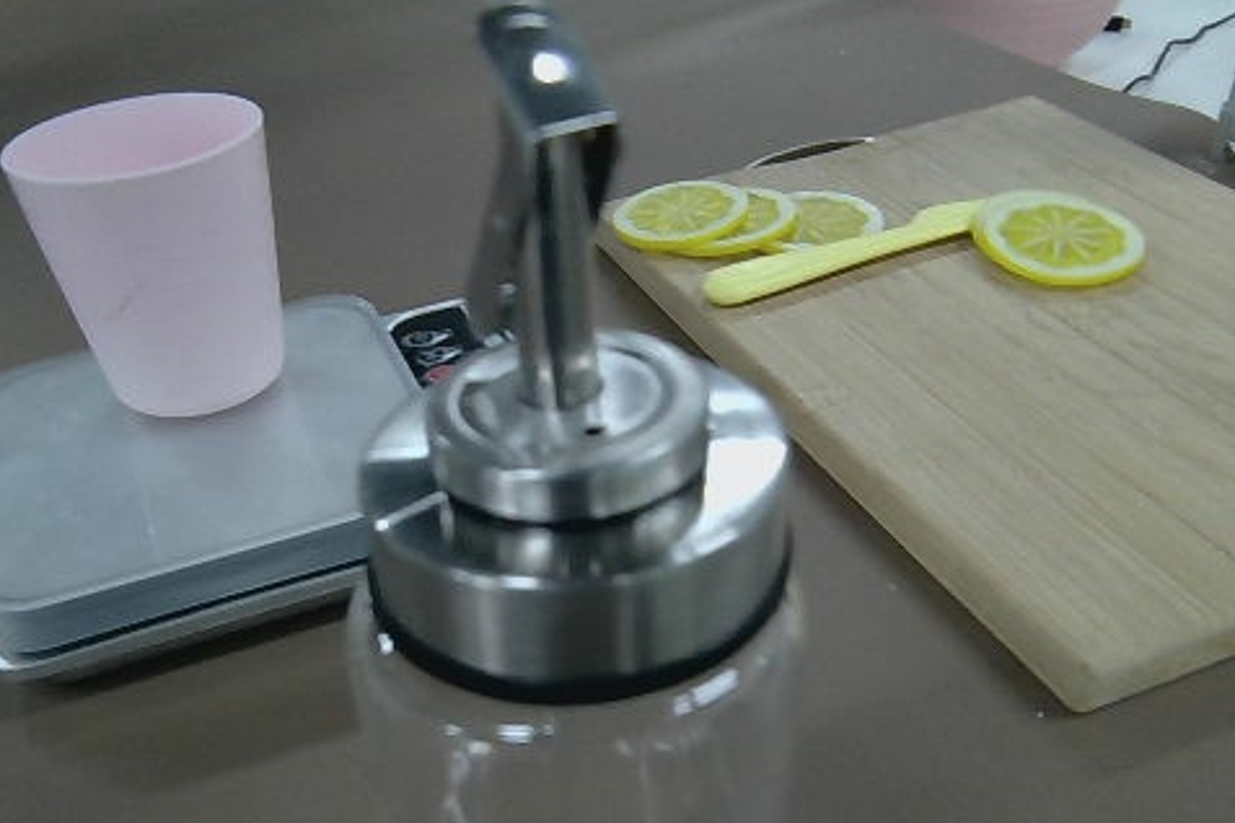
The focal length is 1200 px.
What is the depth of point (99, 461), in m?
0.376
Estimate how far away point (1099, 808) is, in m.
0.292
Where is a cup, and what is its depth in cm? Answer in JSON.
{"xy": [138, 190], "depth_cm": 32.8}
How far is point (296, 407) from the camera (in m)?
0.391
